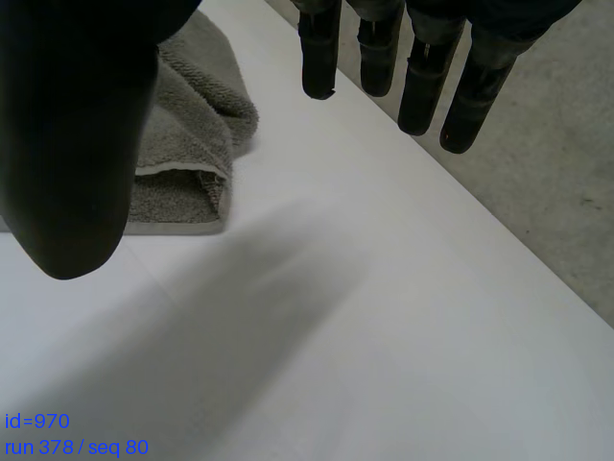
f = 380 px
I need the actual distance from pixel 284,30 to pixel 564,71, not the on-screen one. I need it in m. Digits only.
0.452

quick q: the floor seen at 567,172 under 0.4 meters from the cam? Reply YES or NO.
NO

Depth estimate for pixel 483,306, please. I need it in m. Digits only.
0.467

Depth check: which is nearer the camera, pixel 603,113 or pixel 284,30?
pixel 603,113

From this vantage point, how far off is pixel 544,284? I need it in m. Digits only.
0.569

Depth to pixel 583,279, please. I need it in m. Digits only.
0.585

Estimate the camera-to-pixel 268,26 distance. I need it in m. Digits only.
0.661

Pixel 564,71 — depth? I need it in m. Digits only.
0.516

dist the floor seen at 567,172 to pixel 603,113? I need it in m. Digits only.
0.087

